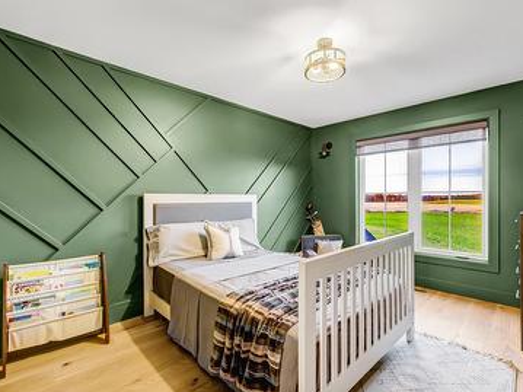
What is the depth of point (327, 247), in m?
3.42
